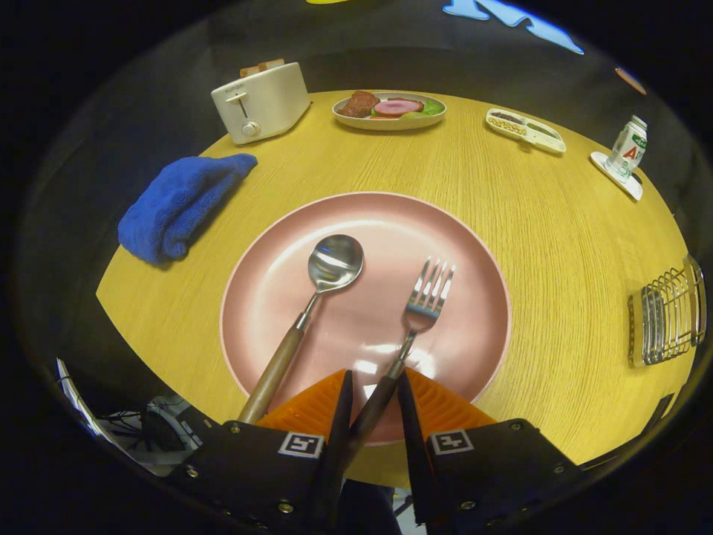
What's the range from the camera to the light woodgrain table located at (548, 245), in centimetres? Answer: around 18.0 centimeters
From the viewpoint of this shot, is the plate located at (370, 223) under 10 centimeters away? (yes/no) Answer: no
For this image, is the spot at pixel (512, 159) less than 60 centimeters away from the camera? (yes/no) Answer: yes
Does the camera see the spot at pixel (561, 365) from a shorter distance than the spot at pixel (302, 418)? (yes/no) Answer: no
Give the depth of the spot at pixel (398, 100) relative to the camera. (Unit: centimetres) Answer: around 35.0 centimeters
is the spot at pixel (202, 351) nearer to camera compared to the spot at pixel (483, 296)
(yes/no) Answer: no
